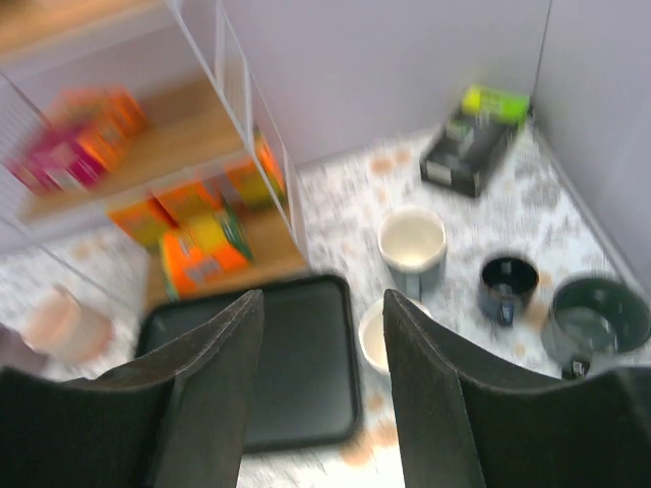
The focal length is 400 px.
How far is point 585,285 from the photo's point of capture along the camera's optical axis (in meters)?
0.43

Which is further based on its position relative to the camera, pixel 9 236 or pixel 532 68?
pixel 9 236

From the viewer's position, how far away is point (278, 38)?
0.57 meters

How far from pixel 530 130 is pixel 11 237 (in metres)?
1.02

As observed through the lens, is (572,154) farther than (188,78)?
Yes

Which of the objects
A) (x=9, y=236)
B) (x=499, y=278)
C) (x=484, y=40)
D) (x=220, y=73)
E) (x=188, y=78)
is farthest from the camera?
(x=9, y=236)

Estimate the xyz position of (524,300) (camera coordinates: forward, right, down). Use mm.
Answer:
(449, 224, 59)

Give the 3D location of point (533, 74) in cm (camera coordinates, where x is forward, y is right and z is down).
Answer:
(66.9, 35.1, -29.4)

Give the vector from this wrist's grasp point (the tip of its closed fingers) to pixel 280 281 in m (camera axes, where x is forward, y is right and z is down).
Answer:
(0.461, -0.068, 0.030)

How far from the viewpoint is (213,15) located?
524 millimetres

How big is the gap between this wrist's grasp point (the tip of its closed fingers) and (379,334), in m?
0.35

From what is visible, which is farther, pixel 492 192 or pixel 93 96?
pixel 492 192

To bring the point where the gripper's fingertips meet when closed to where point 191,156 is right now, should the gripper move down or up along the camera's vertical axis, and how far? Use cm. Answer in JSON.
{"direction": "up", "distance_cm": 12.3}

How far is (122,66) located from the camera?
578mm

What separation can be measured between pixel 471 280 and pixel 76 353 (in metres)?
0.61

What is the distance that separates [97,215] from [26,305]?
8.30 inches

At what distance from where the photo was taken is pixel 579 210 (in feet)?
1.86

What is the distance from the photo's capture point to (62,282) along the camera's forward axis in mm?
758

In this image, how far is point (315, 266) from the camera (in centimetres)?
62.9

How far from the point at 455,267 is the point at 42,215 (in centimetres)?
53.2

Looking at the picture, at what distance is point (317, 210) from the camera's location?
27.12 inches

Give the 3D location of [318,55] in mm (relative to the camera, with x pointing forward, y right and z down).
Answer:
(597, -10, -290)

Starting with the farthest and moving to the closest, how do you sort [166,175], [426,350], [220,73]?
[166,175] → [220,73] → [426,350]

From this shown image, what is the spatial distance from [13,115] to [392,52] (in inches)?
23.06

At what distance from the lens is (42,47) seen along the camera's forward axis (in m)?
0.31

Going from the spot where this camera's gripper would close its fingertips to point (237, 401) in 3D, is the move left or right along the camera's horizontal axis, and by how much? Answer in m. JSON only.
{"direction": "left", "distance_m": 0.023}

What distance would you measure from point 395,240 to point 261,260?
244mm
